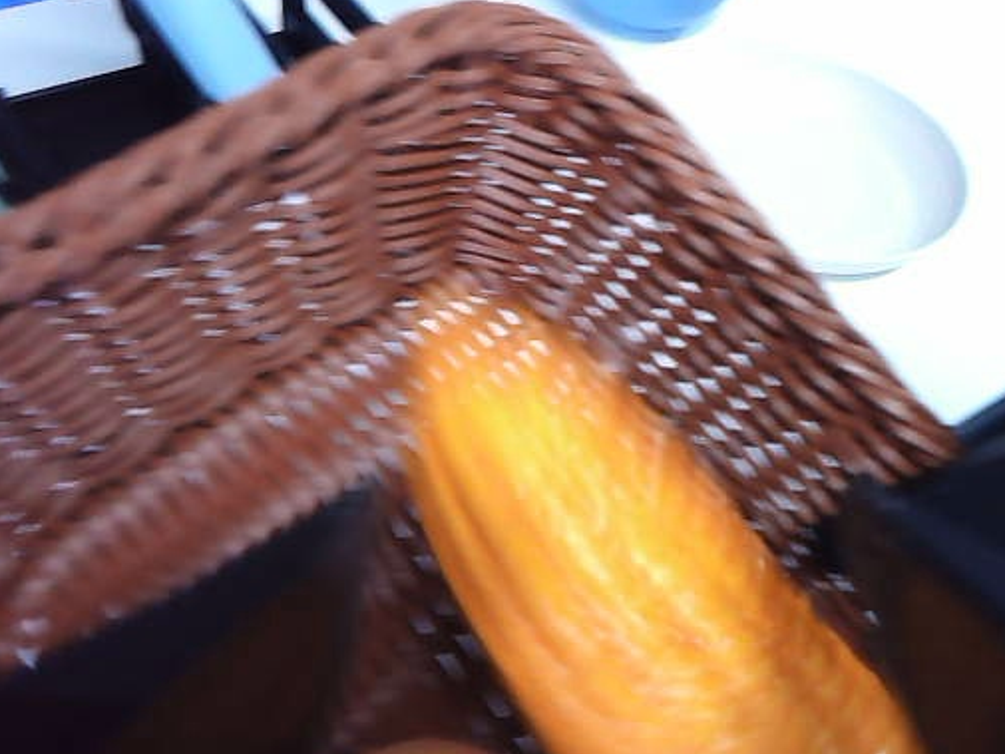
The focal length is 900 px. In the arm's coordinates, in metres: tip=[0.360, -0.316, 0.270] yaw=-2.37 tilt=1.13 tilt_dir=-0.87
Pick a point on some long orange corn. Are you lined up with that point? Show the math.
Long orange corn: pixel (645, 627)
Where the gripper would land if it went straight down: (554, 730)
Error right in the image ≈ 0.020 m
Error up in the image ≈ 0.020 m
Image right, in the arm's axes = (cos(yaw), sin(yaw)) = (cos(-2.37), sin(-2.37)) = (-0.717, -0.697)
Image up, in the arm's axes = (-sin(yaw), cos(yaw)) = (0.697, -0.717)
Move = error right × image right + error up × image up = 0.020 × (-0.717, -0.697) + 0.020 × (0.697, -0.717) = (0.000, -0.028) m
New position = tip + move = (0.360, -0.316) + (0.000, -0.028) = (0.360, -0.344) m
Distance to move = √(0.000² + (-0.028)²) = 0.028 m
Lined up (within 0.02 m)? 0.028 ≥ 0.02, so no
